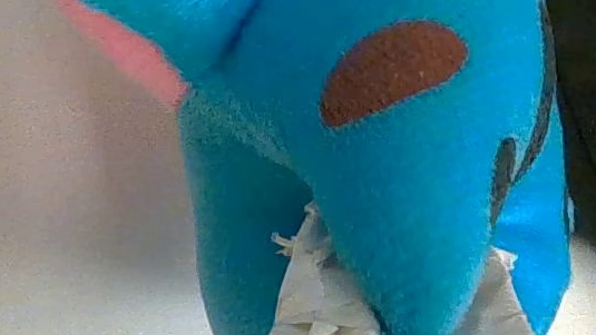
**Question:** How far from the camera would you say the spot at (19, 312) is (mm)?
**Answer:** 205 millimeters

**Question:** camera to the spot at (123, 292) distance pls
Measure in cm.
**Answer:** 22.3 centimeters

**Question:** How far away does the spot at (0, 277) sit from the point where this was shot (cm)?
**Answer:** 20.5 centimeters

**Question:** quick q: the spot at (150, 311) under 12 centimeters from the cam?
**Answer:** no

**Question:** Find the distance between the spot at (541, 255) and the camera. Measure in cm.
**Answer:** 14.9 centimeters

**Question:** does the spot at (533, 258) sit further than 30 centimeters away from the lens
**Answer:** no

